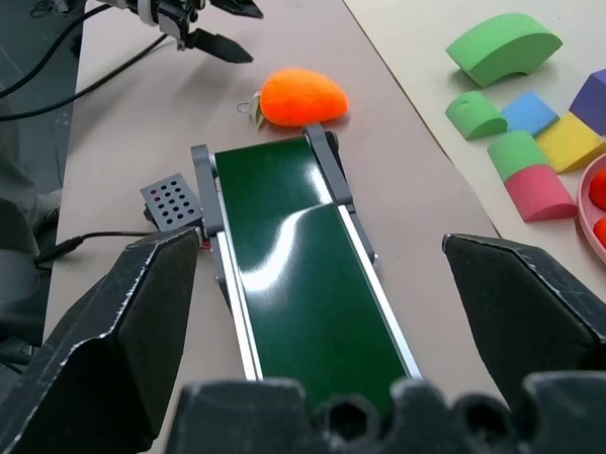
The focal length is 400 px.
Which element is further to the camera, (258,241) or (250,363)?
(258,241)

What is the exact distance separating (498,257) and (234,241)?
0.698ft

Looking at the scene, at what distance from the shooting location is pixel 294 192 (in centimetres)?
30.3

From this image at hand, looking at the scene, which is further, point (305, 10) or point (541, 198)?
point (305, 10)

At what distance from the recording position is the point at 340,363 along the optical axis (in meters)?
0.224

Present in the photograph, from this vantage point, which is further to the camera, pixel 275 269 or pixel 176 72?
pixel 176 72

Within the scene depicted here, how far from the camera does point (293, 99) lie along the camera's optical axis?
407 mm

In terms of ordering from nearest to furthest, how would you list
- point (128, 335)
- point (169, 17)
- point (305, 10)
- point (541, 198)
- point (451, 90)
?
point (128, 335), point (541, 198), point (169, 17), point (451, 90), point (305, 10)

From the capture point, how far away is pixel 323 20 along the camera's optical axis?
1.878 ft

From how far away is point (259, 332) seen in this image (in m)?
0.234

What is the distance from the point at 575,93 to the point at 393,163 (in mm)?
245

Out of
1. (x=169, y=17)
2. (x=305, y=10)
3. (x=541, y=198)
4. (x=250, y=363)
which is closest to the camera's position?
(x=250, y=363)

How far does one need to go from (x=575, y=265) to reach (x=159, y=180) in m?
0.361

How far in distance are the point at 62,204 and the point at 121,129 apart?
109 millimetres

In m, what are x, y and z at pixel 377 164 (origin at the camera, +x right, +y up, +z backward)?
(0.075, 0.063, -0.404)

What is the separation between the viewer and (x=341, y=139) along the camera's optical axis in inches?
16.74

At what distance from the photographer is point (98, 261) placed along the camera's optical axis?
1.116 feet

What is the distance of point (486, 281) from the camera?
8.5 centimetres

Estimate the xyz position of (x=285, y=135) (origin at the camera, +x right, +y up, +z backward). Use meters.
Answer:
(-0.019, 0.097, -0.424)

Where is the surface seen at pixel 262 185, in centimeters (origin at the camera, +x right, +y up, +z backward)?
(-3.1, 3.2, -30.7)

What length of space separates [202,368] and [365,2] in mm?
571

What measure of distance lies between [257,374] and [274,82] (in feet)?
0.980

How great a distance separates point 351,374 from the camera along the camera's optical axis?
0.722 ft
